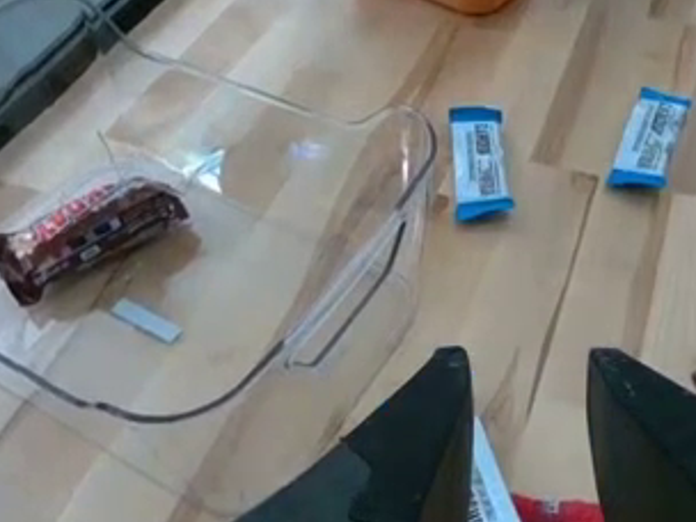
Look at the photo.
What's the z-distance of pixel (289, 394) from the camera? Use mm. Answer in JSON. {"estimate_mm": 357}
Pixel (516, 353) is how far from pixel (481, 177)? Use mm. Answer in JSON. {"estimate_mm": 113}
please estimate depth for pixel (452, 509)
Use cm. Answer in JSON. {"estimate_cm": 7.8}
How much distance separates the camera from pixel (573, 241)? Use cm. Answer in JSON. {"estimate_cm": 39.5}
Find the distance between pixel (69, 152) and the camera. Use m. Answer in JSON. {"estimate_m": 0.490}
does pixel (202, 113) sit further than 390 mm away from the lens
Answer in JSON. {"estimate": true}
